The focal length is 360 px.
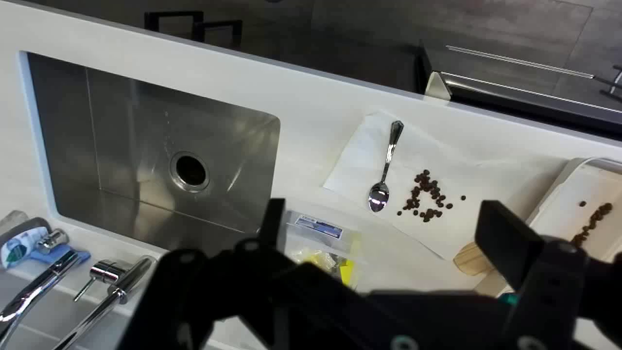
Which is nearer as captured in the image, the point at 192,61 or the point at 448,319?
the point at 448,319

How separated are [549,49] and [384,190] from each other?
1.127m

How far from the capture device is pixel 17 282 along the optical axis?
94.8 centimetres

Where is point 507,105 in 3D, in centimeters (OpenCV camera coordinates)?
(30.7, -11.1, 56.2)

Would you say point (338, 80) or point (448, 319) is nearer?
point (448, 319)

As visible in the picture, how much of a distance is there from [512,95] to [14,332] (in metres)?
1.210

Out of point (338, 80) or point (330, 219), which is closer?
point (338, 80)

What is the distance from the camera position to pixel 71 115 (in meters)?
0.772

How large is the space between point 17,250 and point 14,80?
436 mm

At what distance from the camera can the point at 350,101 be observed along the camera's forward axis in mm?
589

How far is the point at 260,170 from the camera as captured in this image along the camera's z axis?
2.292 feet

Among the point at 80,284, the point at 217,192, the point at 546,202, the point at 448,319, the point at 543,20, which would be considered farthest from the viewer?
the point at 543,20

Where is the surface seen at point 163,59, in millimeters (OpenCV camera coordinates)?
(-268, -211, 642)

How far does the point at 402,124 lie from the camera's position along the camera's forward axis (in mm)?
581

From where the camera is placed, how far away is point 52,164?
2.765 feet

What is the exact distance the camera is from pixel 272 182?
0.698m

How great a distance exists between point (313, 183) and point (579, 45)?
124.4 cm

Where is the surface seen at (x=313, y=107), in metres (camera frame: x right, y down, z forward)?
(0.002, -0.119, 0.610)

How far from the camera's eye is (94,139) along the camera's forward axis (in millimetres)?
796

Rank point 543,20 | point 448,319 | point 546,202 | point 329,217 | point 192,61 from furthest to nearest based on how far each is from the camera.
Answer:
point 543,20
point 329,217
point 192,61
point 546,202
point 448,319

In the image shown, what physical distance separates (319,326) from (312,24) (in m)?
1.519

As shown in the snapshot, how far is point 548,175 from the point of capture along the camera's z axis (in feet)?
1.835

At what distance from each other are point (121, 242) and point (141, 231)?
6.0cm
